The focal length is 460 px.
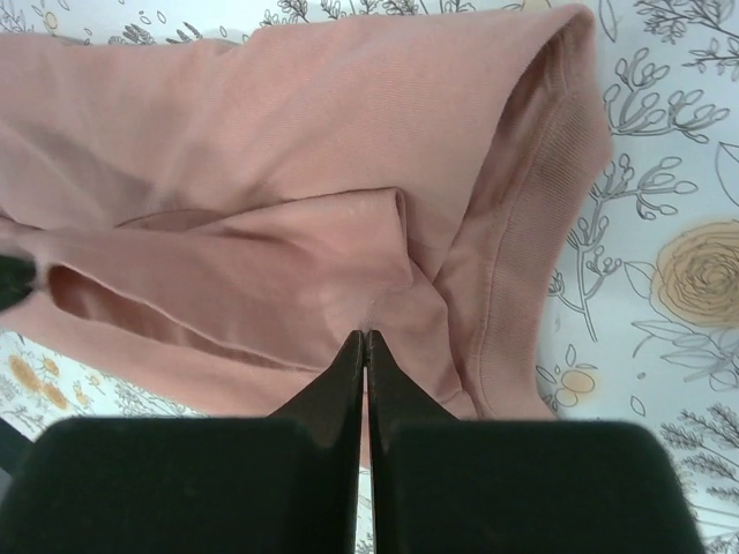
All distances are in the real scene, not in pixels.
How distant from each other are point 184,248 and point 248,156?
0.05 m

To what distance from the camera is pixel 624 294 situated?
6.61 inches

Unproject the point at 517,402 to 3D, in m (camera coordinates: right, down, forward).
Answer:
(0.062, 0.051, 0.191)

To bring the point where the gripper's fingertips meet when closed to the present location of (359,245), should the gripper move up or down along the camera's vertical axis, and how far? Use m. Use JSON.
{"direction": "up", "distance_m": 0.033}

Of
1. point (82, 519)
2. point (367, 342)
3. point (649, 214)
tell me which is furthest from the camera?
point (649, 214)

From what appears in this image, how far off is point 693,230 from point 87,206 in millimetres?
290

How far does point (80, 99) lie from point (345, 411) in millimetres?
231

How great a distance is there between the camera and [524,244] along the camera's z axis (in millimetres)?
167

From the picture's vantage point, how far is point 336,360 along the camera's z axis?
114 millimetres

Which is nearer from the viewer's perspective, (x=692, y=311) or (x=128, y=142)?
(x=692, y=311)

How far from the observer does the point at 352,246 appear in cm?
17.9

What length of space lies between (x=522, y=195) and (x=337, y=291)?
0.08 metres

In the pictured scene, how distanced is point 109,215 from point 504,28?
22.5cm

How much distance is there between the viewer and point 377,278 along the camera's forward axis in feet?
0.58

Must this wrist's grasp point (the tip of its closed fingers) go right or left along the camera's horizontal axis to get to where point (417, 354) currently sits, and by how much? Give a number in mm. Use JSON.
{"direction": "right", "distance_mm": 21}

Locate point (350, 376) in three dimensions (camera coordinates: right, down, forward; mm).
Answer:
(-4, 21, 102)

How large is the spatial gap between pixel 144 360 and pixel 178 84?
16.8cm

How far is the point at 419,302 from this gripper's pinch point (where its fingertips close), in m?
0.04

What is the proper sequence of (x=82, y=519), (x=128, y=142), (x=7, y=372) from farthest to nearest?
(x=7, y=372) > (x=128, y=142) > (x=82, y=519)

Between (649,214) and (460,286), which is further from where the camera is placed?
(460,286)

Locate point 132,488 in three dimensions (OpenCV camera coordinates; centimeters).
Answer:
(-1.6, 1.4, 3.1)

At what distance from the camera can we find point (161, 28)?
20.3 centimetres

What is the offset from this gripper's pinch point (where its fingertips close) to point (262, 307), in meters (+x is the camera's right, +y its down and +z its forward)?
(-0.042, -0.009, 0.036)

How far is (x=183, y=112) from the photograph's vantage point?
0.658 feet

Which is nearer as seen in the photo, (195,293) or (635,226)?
(635,226)

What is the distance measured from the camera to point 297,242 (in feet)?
0.63

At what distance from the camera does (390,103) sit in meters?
0.14
